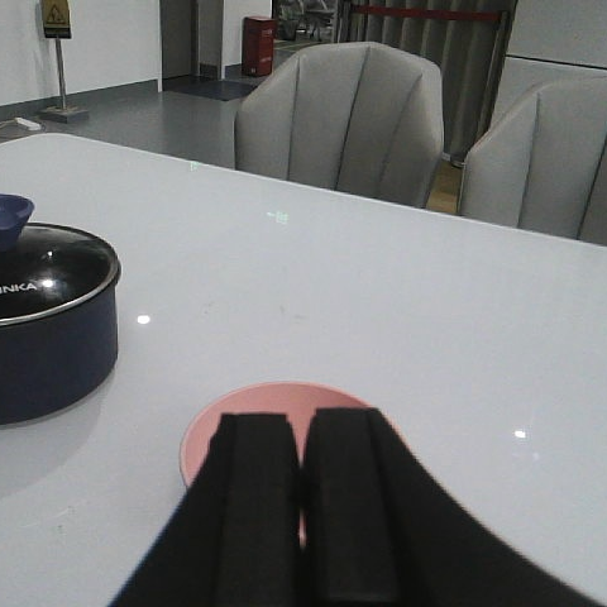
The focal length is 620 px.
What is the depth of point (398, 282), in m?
0.71
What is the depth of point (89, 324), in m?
0.45
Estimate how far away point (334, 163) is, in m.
1.48
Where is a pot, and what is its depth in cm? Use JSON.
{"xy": [1, 325], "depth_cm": 40.5}
